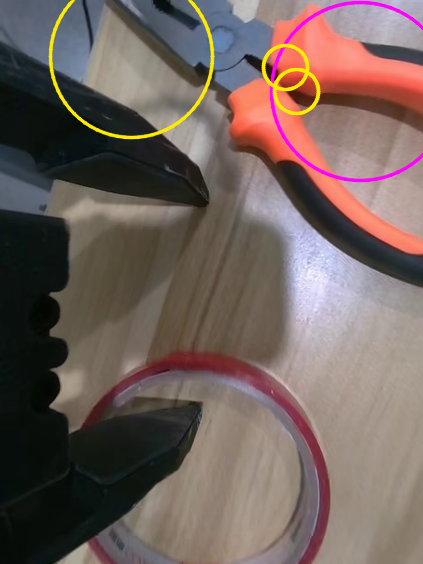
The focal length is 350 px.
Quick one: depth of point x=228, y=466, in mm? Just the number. 131
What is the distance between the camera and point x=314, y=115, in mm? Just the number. 124
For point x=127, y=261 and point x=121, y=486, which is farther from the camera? point x=127, y=261
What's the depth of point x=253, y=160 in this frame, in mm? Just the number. 128
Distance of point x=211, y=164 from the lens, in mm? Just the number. 130
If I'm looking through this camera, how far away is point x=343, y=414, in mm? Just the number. 125
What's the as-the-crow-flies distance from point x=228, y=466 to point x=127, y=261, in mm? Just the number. 87
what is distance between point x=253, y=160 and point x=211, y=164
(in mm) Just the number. 16
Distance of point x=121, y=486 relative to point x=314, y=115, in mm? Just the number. 128
